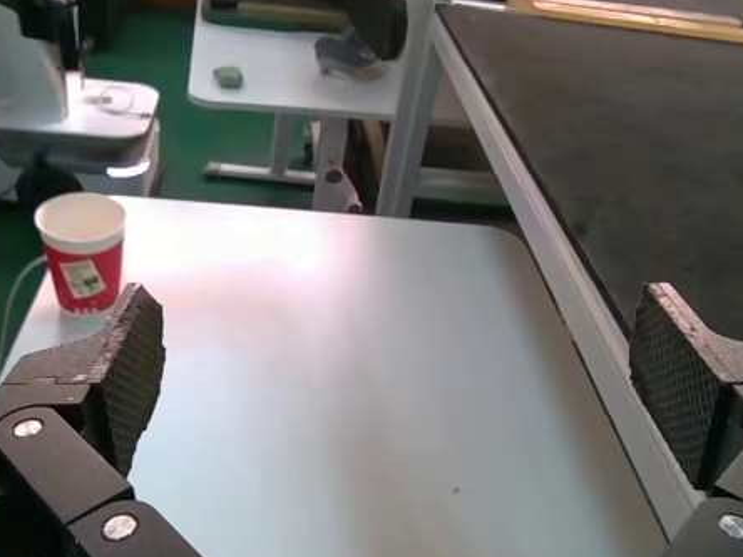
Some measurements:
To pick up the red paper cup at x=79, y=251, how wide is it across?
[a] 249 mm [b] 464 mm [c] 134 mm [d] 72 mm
[d] 72 mm
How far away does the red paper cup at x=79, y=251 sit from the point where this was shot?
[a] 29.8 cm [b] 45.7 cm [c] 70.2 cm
[c] 70.2 cm
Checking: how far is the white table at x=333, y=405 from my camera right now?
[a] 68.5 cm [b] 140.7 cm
[a] 68.5 cm
